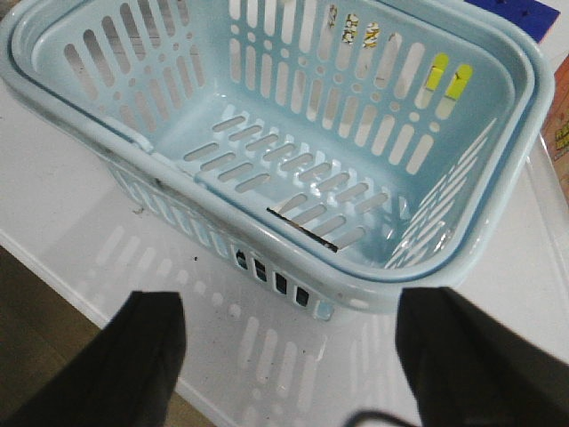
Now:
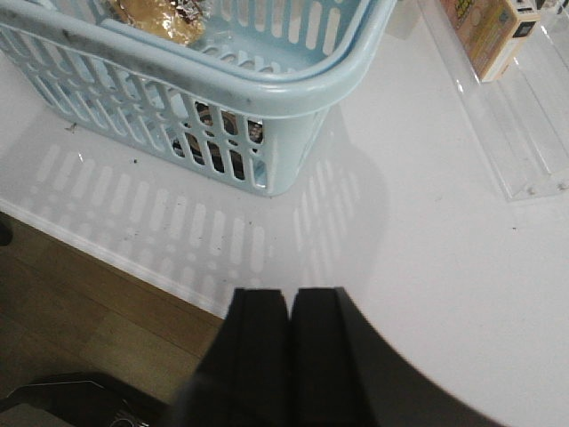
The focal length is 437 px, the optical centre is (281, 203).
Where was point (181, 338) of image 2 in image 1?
hidden
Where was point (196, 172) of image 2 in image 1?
[254, 281]
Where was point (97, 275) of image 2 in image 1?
hidden
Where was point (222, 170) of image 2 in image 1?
[284, 293]
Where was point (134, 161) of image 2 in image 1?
[195, 258]
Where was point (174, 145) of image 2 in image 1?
[238, 255]
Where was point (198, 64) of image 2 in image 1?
[291, 244]
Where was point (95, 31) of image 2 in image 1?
[189, 187]
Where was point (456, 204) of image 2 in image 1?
hidden
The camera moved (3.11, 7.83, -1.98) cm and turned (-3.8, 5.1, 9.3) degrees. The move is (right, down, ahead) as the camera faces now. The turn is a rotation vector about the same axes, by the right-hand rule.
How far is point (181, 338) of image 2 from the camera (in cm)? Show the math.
Same point in image 1: hidden, so can't triangulate
Depth: about 110.6 cm
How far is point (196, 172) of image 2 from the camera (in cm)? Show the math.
Same point in image 1: (254, 281)
Lens distortion: small
Without the rotation = (254, 281) rotated by (3.8, -5.1, -9.3) degrees = (226, 258)
Shift in y = 258 - 172 = 86 px
Pixels from centre = 258 - 203 = 55 px
Depth = (focal length * move down - pixels from centre * move ahead) / shift = (437 * 7.83 - 55 * (-1.98)) / 86 = (3421.71 - (-108.9)) / 86 = 3530.61 / 86 = 41.1 cm
